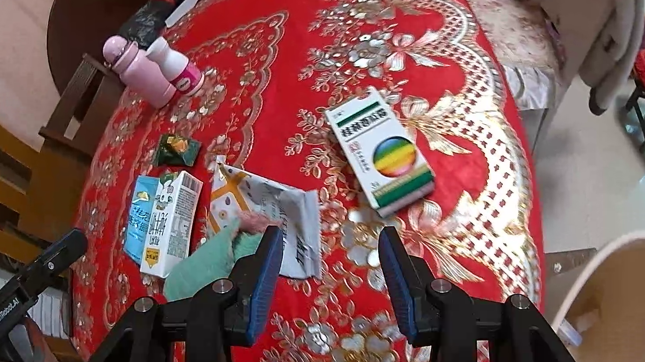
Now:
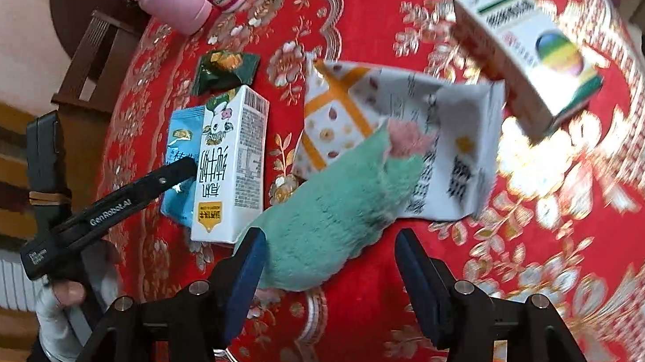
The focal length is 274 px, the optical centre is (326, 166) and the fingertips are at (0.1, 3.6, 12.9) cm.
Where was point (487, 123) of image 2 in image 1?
[306, 217]
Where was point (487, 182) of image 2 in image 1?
[316, 256]
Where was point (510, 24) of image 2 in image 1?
[361, 132]
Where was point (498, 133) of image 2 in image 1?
[321, 222]
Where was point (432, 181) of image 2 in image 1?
[285, 250]
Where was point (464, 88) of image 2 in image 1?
[292, 193]
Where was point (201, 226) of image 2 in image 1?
[146, 263]
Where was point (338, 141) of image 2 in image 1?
[229, 218]
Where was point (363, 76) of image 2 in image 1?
[243, 179]
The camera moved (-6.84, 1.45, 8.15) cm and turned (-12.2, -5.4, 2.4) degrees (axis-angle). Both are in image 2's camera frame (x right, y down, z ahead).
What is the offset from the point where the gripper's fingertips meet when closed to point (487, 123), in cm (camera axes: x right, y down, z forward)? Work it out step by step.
Match in image 1: (306, 217)
Lens distortion: too large to triangulate
Depth by eye ≈ 11.2 cm
Right of the camera ≈ 7.6 cm
Down from the camera ≈ -2.0 cm
From the fingertips = (right, down, depth) - fingertips = (7.6, -2.0, 11.2) - (0.1, 3.6, 12.9) = (7.5, -5.6, -1.7) cm
Between the fingers? no
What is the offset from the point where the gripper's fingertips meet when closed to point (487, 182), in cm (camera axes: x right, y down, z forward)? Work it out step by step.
Match in image 1: (316, 256)
Lens distortion: too large to triangulate
Depth by eye ≈ 12.0 cm
Right of the camera ≈ 8.1 cm
Down from the camera ≈ 0.8 cm
From the fingertips = (right, down, depth) - fingertips = (8.1, 0.8, 12.0) - (0.1, 3.6, 12.9) = (8.0, -2.8, -0.9) cm
Between the fingers? no
